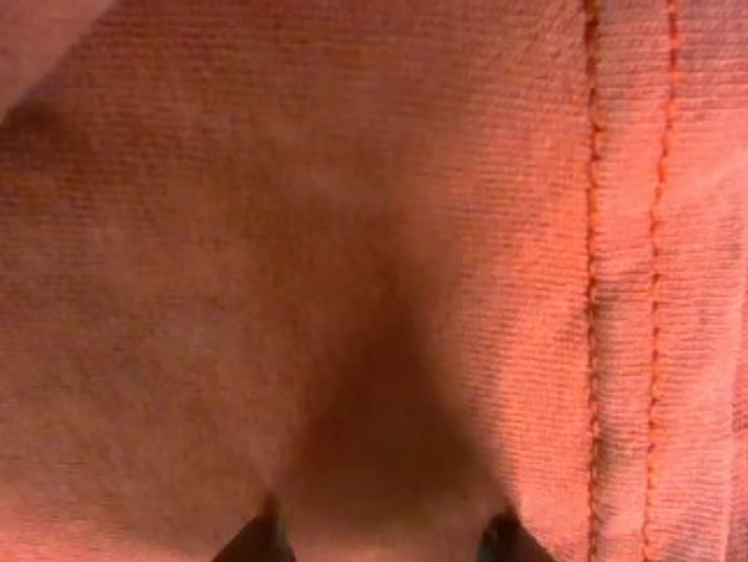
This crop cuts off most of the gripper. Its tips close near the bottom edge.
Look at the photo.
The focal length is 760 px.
Query: State the gripper-frame displacement from the fingertips to the cloth at (405,198). (in metres) No need to be exact.
Result: right by 0.00 m, up by 0.05 m and forward by 0.01 m
